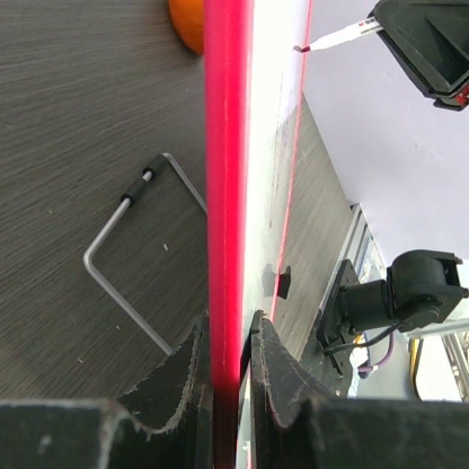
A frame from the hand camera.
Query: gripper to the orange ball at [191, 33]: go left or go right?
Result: left
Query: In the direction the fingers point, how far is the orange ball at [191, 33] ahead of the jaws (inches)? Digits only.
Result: 13.9
